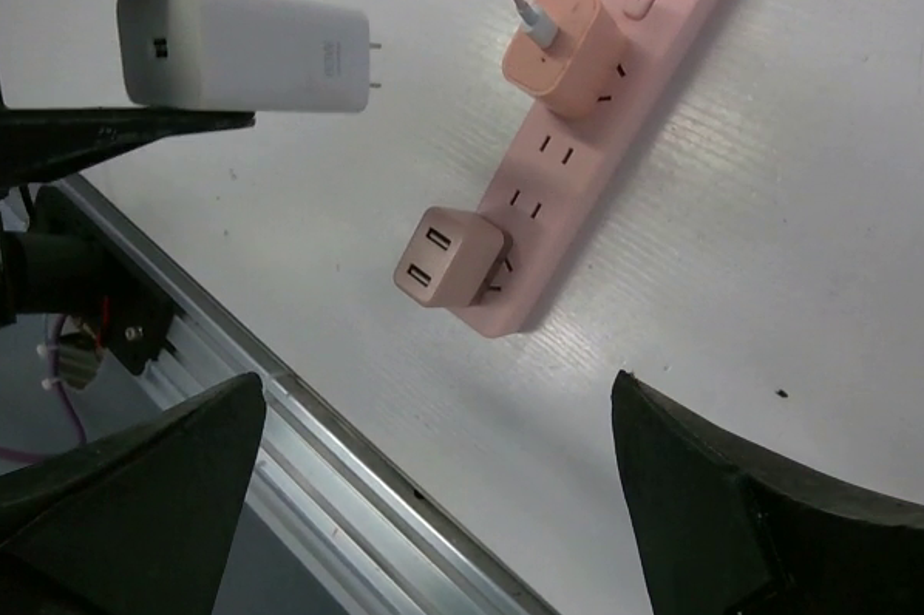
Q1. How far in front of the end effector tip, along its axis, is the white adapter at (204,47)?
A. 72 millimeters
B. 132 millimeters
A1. A

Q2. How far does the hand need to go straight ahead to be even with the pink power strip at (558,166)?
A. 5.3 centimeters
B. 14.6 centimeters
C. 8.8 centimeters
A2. B

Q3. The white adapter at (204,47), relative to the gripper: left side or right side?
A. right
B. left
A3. B

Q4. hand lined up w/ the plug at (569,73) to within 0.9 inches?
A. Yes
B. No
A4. B

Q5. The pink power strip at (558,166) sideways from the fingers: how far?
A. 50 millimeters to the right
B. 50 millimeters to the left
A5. A

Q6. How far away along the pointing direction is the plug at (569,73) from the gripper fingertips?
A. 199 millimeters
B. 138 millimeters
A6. B

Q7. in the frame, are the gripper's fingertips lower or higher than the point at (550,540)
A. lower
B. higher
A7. B

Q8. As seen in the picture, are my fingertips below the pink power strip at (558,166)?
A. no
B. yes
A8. B

